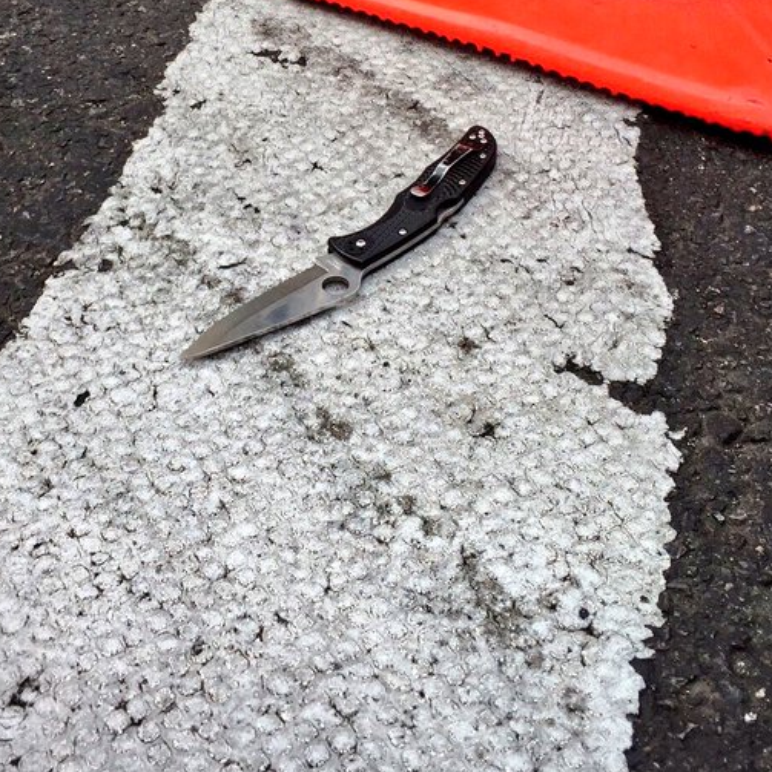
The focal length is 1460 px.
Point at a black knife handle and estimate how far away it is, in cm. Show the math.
Position in the image: (422, 203)
Edges: (352, 263), (494, 141)
Apparent span = sqrt((494 - 352)^2 + (263 - 141)^2) = 187 px
Actual span: about 9.9 cm
Depth = focal length * actual span / apparent span = 1460 * 9.9 / 187 = 77.3 cm
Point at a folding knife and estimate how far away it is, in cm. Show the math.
Position in the image: (361, 249)
Edges: (186, 359), (496, 148)
Apparent span = sqrt((496 - 186)^2 + (359 - 148)^2) = 375 px
Actual span: about 19.4 cm
Depth = focal length * actual span / apparent span = 1460 * 19.4 / 375 = 75.5 cm
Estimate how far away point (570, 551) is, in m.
0.659
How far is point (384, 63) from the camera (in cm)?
86.7
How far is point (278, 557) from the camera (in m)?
0.659
